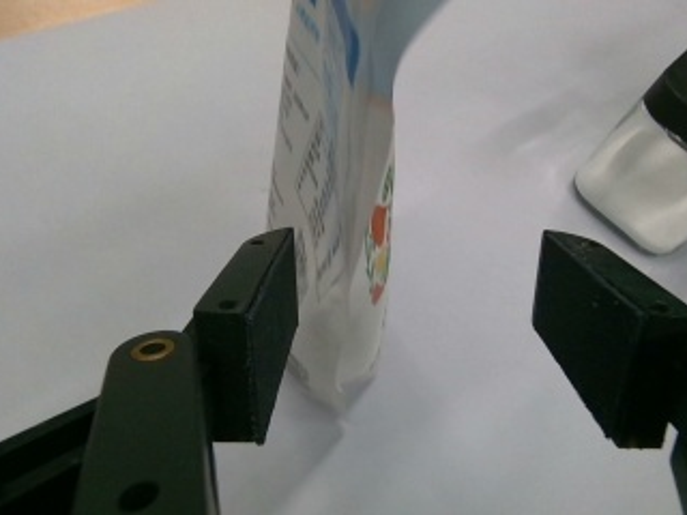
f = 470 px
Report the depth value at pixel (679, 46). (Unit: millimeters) roughly 395 mm
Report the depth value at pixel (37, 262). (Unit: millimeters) roughly 199 mm
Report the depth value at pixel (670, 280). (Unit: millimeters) roughly 251 mm
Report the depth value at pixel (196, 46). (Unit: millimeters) roughly 287 mm
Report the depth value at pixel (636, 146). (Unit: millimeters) roughly 229 mm
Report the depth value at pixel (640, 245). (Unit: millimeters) roughly 255 mm
